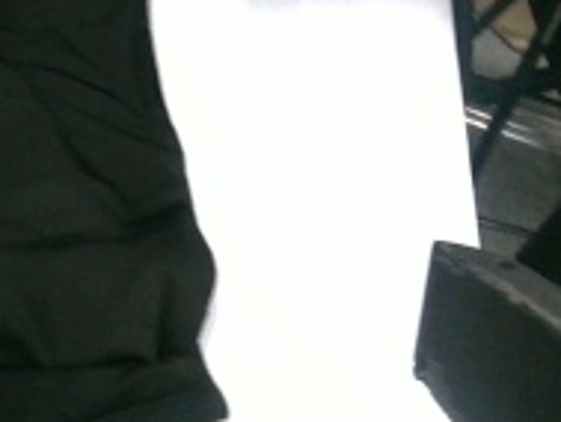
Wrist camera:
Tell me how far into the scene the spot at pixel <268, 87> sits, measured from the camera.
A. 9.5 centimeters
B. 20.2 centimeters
B. 20.2 centimeters
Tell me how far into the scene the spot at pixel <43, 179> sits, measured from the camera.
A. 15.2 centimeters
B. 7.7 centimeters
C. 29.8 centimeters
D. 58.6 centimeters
A. 15.2 centimeters
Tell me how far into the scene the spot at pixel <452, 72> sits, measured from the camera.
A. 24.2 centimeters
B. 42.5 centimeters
A. 24.2 centimeters
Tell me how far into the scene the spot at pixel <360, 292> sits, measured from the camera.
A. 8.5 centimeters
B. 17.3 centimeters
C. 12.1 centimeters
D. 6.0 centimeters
B. 17.3 centimeters
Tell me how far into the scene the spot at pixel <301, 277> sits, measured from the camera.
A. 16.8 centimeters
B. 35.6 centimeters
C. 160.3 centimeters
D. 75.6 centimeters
A. 16.8 centimeters
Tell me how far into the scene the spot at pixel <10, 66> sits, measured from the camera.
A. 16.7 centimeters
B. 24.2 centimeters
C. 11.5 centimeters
A. 16.7 centimeters
